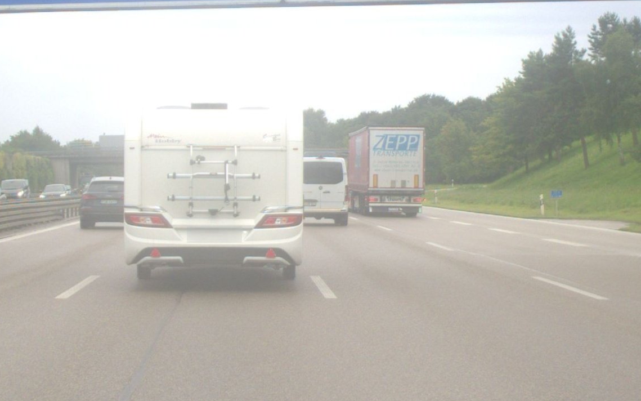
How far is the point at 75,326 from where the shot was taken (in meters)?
19.7

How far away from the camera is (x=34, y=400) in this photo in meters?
13.3

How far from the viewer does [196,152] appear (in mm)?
24932

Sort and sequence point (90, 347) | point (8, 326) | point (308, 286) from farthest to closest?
point (308, 286), point (8, 326), point (90, 347)

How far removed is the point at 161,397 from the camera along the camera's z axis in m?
13.5

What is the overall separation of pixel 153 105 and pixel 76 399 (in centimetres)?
1209

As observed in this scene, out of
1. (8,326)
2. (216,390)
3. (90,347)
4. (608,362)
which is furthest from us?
(8,326)

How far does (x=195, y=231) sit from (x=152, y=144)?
1239 millimetres

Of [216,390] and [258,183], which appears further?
[258,183]

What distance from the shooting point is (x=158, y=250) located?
2480cm

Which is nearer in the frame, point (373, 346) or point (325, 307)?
point (373, 346)

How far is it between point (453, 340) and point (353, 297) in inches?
263

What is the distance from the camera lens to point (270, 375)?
15.1 m

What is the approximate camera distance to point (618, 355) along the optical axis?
17.1 m

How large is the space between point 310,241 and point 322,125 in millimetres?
1508

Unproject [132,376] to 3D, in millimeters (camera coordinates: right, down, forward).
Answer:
(-1459, 1358, 14956)

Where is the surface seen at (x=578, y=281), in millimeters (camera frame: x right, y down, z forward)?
(3857, 1203, 28975)

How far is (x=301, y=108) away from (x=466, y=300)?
330 centimetres

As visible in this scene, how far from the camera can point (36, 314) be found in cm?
2153

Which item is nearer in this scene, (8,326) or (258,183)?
(8,326)

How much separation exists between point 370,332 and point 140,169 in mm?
6417

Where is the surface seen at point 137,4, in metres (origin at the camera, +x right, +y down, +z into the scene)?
(-3.89, -4.15, 41.04)

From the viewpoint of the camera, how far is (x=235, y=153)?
81.9 ft
